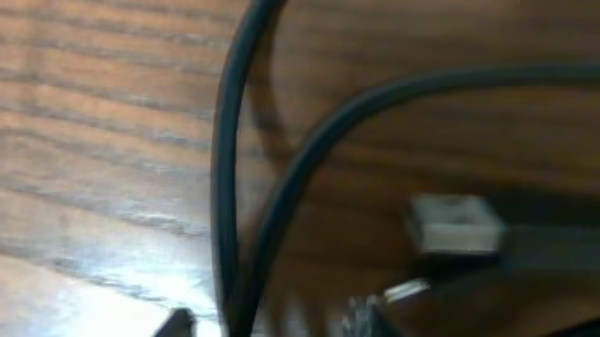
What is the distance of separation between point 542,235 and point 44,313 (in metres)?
0.105

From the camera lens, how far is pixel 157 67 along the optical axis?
107 mm

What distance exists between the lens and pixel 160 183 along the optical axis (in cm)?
10.9

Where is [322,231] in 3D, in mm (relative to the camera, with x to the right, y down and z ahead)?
(4, 13, 108)

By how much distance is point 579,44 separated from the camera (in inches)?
4.04

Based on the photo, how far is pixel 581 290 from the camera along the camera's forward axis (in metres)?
0.106

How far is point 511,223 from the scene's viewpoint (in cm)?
10.6

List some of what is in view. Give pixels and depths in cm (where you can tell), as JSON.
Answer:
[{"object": "black cable", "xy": [230, 157]}, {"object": "plug", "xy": [457, 223], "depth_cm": 10.1}]

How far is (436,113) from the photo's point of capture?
105 millimetres

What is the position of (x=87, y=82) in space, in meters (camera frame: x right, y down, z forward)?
(-0.045, -0.018, 0.108)

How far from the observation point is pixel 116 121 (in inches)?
4.28

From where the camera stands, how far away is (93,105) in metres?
0.109

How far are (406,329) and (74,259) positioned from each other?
72 mm
